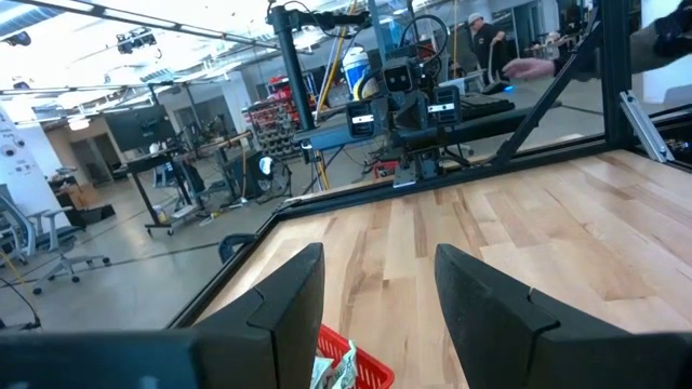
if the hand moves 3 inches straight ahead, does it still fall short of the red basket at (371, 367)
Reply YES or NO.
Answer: YES
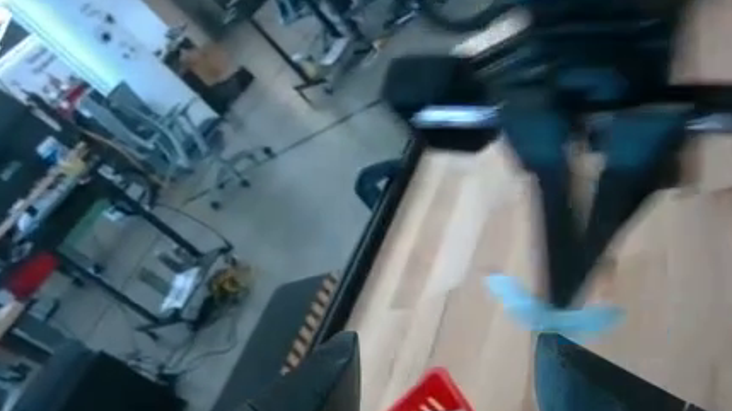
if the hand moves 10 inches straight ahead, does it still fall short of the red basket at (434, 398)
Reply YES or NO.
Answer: NO
